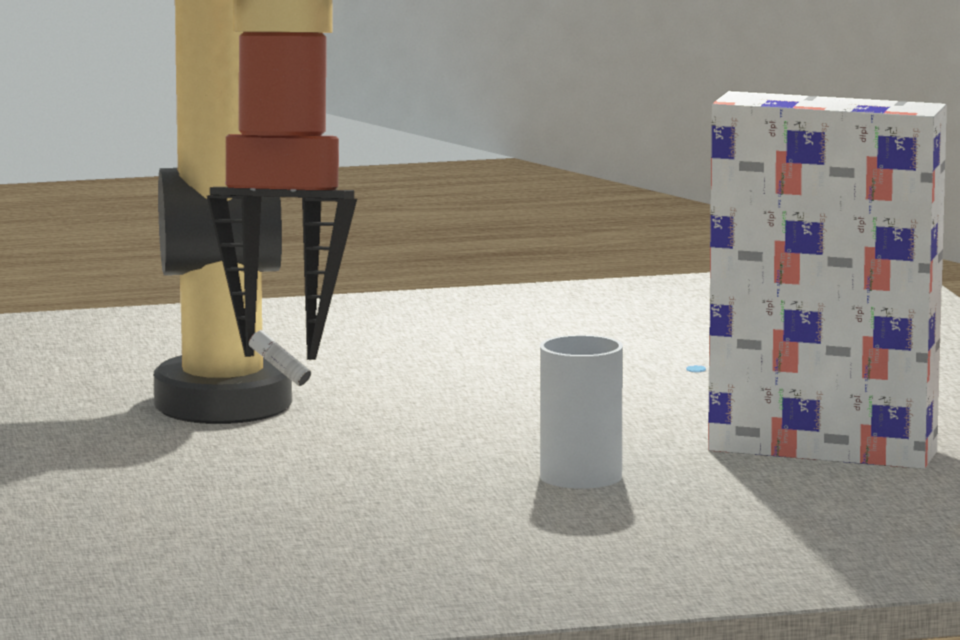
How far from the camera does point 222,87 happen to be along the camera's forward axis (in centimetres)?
321.6

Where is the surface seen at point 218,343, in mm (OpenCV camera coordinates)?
(-222, 20, 3285)

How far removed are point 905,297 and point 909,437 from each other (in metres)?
0.117

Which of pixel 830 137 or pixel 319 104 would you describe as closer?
pixel 319 104

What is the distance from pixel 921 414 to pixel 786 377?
4.51 inches

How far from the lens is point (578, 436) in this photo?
10.124 feet

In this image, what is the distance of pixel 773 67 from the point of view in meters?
7.227

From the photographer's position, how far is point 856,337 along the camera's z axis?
313.4 cm

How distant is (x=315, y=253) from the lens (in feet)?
9.017

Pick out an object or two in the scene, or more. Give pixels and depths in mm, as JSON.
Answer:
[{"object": "battery", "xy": [280, 358], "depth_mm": 2755}]

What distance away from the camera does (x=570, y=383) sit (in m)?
3.076

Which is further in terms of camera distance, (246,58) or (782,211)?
(782,211)

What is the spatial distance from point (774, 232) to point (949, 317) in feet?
1.737

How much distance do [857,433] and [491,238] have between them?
4.015 metres

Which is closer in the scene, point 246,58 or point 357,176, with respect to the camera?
point 246,58

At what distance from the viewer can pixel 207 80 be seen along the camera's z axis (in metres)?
3.214

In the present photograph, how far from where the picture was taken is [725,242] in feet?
10.330

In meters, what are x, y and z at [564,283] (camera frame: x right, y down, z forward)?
(0.082, -0.035, 3.751)
